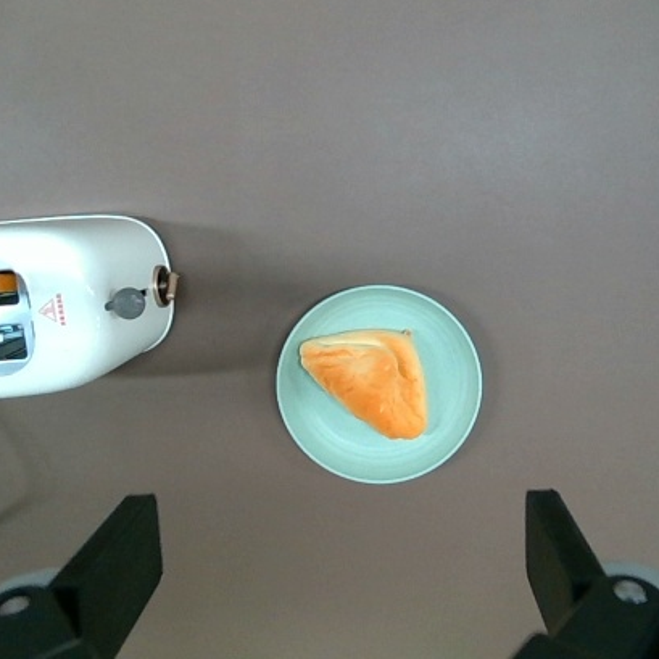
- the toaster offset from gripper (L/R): Left 10.2 inches
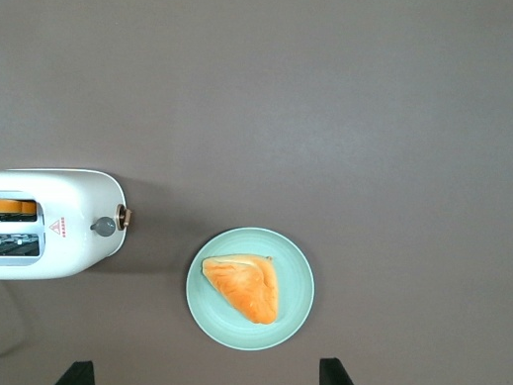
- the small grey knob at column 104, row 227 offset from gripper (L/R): Left 5.9 inches
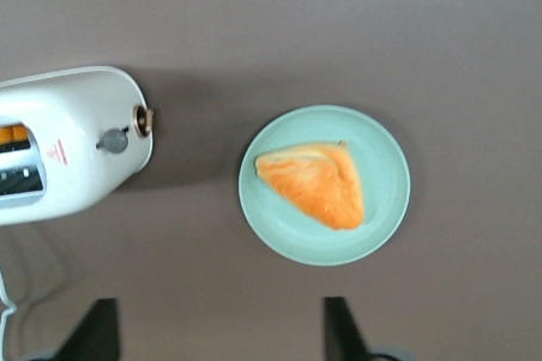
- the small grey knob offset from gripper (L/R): Left 4.8 inches
